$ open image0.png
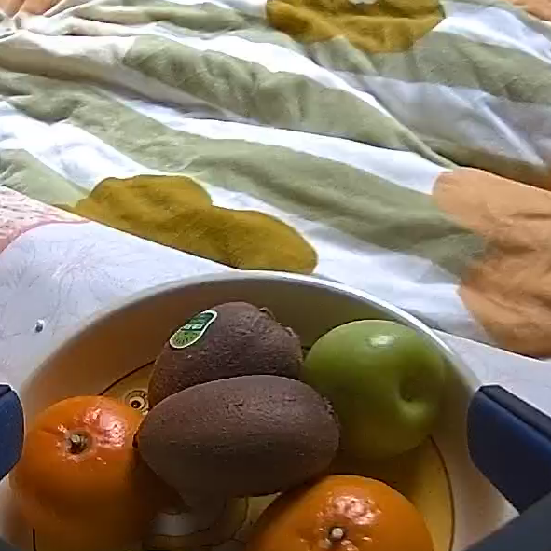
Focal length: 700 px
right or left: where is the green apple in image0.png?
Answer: right
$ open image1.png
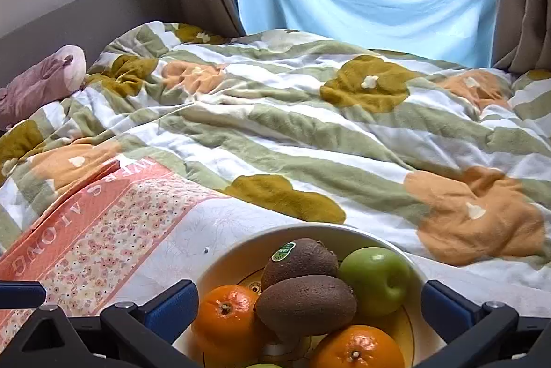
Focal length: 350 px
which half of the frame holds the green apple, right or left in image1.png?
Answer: right
